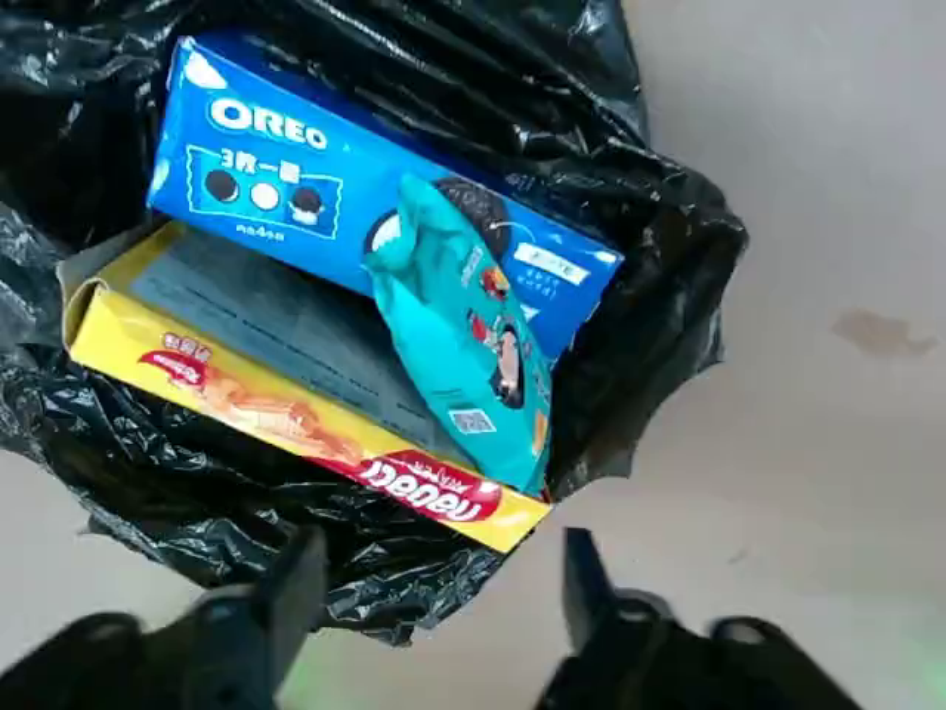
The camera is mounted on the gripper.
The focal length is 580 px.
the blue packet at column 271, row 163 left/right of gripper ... left
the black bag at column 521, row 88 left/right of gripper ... right
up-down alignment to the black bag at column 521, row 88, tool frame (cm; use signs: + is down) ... -14
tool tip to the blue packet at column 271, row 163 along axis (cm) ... 6
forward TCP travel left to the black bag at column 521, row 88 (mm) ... 67
